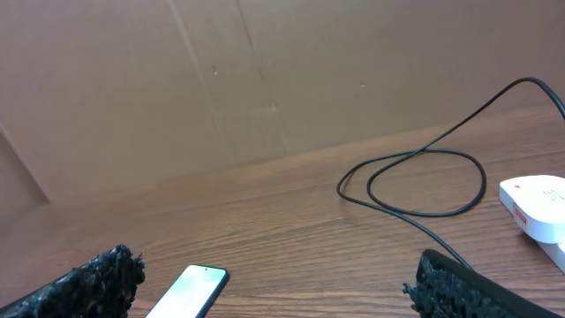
1. If the gripper moves 40 cm in the direction it points, is it still short of the white adapter at (531, 186), or not?
No
2. Does the white adapter at (531, 186) lie on the left-hand or right-hand side of the gripper? Use a full sentence.
To reach the white adapter at (531, 186), the hand has to go right.
